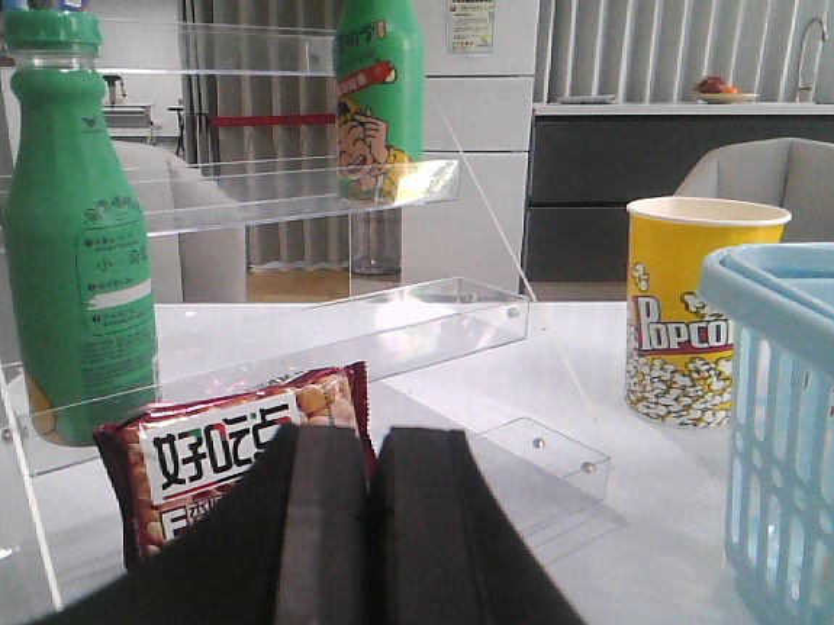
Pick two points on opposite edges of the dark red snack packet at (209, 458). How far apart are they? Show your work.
Physical size ≈ 13.7 cm
Edges: (116, 495), (366, 397)
Size in pixels = √((366 - 116)² + (495 - 397)²) = 269 px
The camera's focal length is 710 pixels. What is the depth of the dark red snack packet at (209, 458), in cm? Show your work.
Distance from the camera = focal length × physical size / size in pixels = 710 × 13.7 / 269 = 36.2 cm
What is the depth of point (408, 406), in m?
0.642
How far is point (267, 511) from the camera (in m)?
0.089
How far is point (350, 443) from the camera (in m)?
0.111
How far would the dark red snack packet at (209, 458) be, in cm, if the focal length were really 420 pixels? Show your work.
Distance from the camera = focal length × physical size / size in pixels = 420 × 13.7 / 269 = 21.4 cm
